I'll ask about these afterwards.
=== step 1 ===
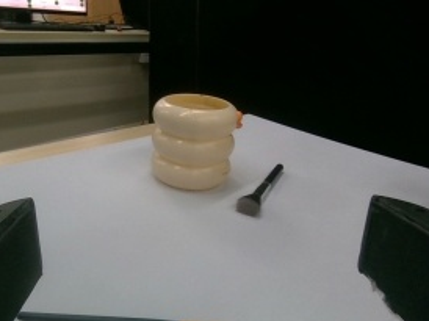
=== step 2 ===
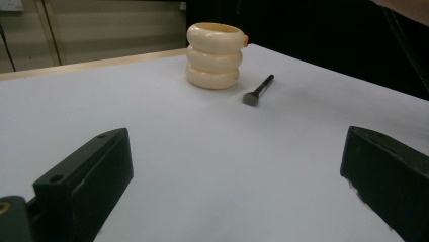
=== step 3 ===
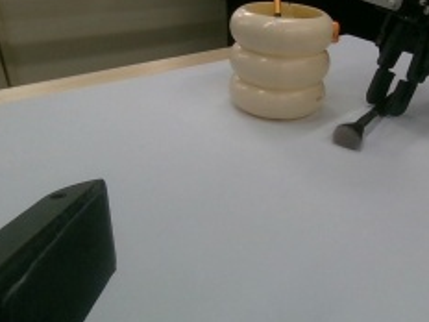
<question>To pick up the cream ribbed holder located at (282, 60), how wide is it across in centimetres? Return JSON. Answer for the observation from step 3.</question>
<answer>{"value_cm": 9.6}</answer>
